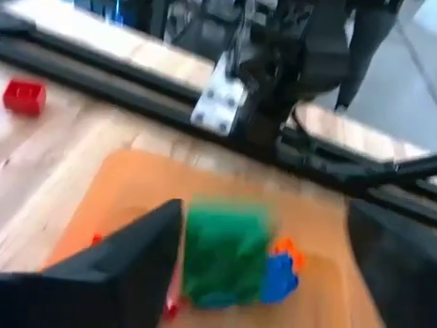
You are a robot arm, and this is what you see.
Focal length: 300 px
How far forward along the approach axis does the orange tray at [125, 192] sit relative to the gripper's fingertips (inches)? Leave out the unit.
7.0
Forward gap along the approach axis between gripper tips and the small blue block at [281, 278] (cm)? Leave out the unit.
10.4
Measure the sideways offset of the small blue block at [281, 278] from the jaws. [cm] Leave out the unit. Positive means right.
2.4
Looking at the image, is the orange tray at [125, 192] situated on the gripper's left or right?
left
